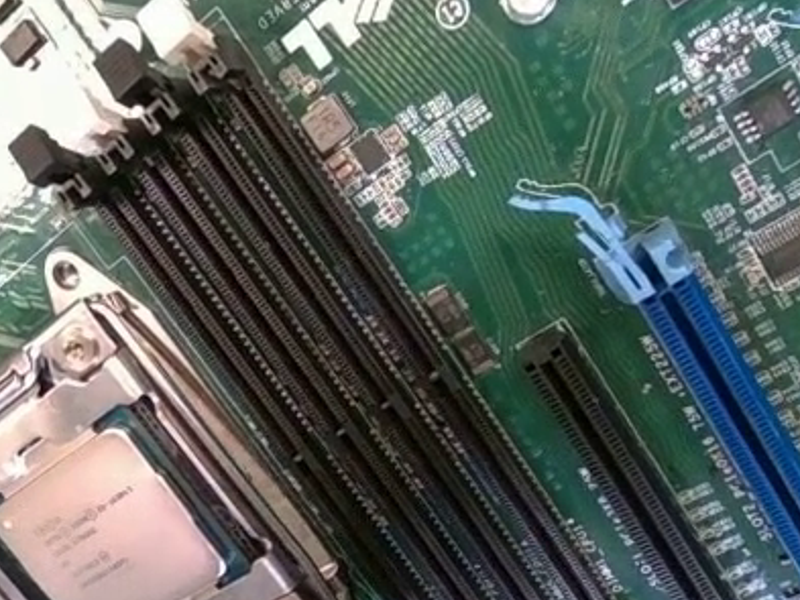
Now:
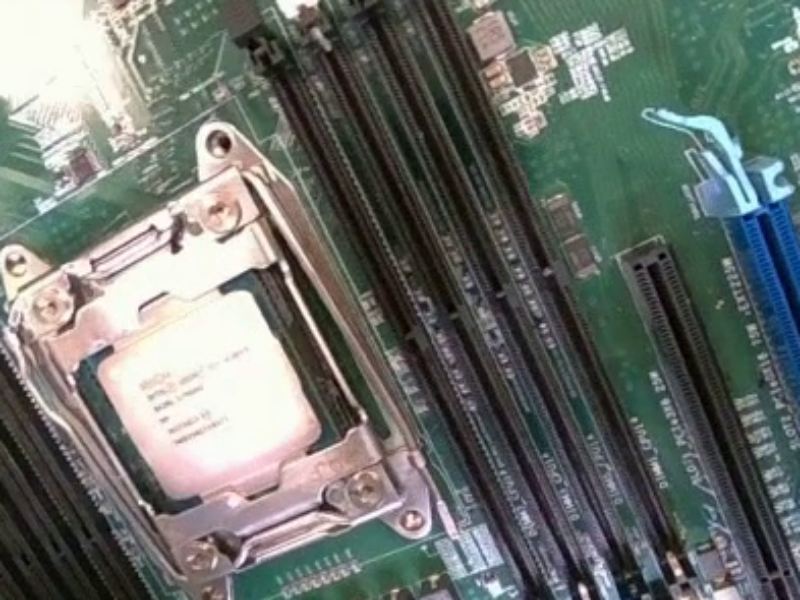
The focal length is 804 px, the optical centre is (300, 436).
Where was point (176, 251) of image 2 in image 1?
[43, 392]
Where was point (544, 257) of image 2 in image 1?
[427, 360]
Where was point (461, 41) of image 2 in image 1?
[289, 138]
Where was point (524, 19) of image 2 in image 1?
[361, 98]
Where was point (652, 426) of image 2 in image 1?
[593, 526]
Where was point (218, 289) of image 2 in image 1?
[92, 428]
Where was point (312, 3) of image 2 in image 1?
[107, 128]
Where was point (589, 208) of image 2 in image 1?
[476, 297]
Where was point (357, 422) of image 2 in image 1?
[261, 551]
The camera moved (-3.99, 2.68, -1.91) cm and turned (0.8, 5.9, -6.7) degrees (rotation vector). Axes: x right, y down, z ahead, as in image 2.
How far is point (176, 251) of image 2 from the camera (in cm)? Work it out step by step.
In image 1: (43, 392)
Lens distortion: small
Without the rotation = (43, 392) rotated by (-0.8, -5.9, 6.7) degrees = (-45, 366)
Disparity in x = -45 - 176 = -221 px
Pixels from centre = -45 - 300 = -345 px
Depth = (focal length · move right - pixels from centre · move ahead) / disparity = (804 · (-3.99) - (-345) · (-1.91)) / (-221) = (-3207.96 - 658.95) / (-221) = -3866.91 / (-221) = 17.5 cm
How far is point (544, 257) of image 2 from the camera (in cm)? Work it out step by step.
In image 1: (427, 360)
Lens distortion: small
Without the rotation = (427, 360) rotated by (-0.8, -5.9, 6.7) degrees = (351, 382)
Disparity in x = 351 - 544 = -193 px
Pixels from centre = 351 - 300 = 51 px
Depth = (focal length · move right - pixels from centre · move ahead) / disparity = (804 · (-3.99) - 51 · (-1.91)) / (-193) = (-3207.96 - (-97.41)) / (-193) = -3110.55 / (-193) = 16.1 cm
